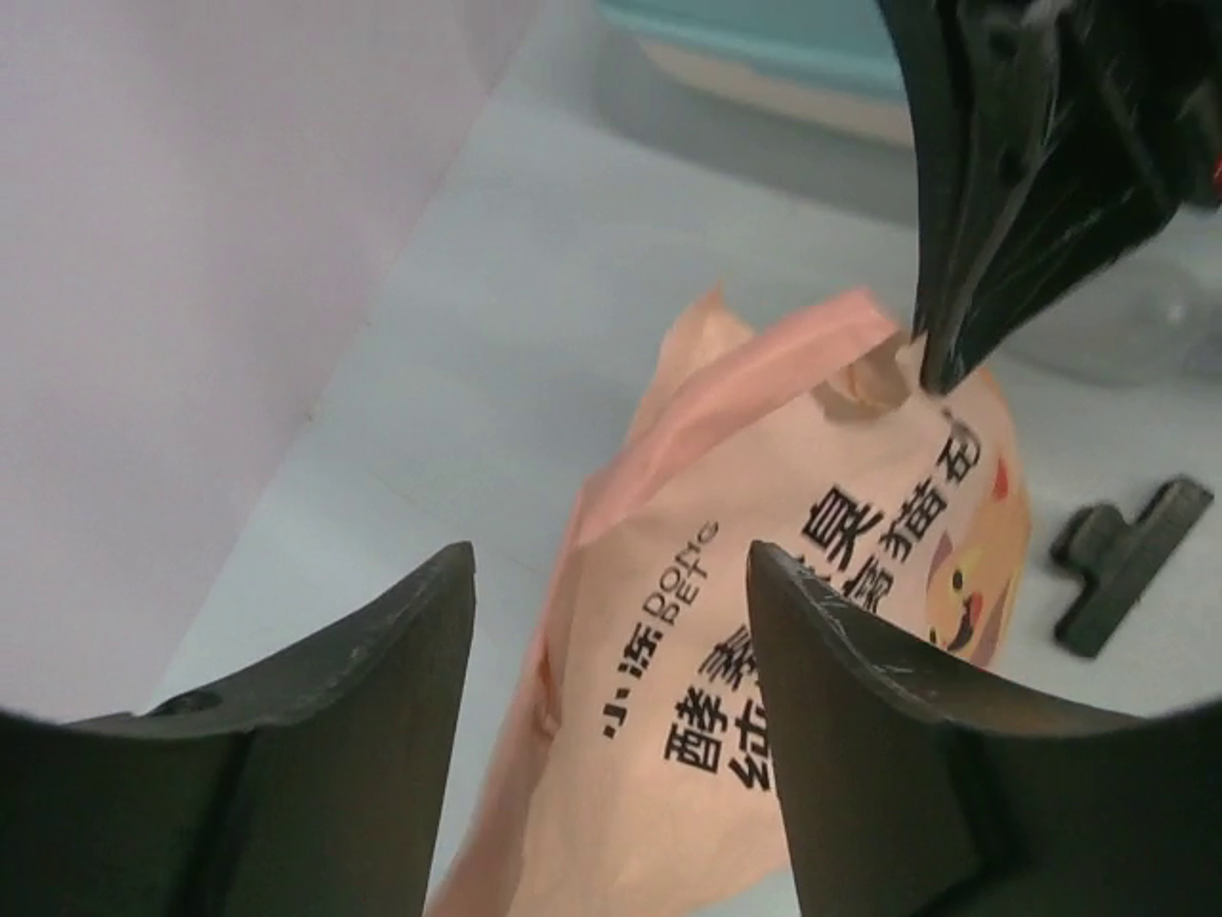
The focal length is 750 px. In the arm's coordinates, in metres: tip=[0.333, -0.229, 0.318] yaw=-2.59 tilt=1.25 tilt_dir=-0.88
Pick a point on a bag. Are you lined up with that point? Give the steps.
Bag: pixel (795, 438)
Spot straight below the gripper: (835, 662)
Offset right in the image ~ 0.026 m, after correcting for the viewing angle (in raw pixels, the point is left of the landing spot)
Offset up in the image ~ 0.050 m
Image right, in the arm's axes = (cos(yaw), sin(yaw)) = (cos(-2.59), sin(-2.59)) = (-0.852, -0.524)
Image up, in the arm's axes = (-sin(yaw), cos(yaw)) = (0.524, -0.852)
Move = offset right * image right + offset up * image up = 0.026 * (-0.852, -0.524) + 0.050 * (0.524, -0.852) = (0.004, -0.056) m
New position = tip + move = (0.333, -0.229) + (0.004, -0.056) = (0.337, -0.285) m
Distance to move = sqrt(0.004**2 + (-0.056)**2) = 0.056 m
Lined up (within 0.02 m)? 0.056 >= 0.02, so no
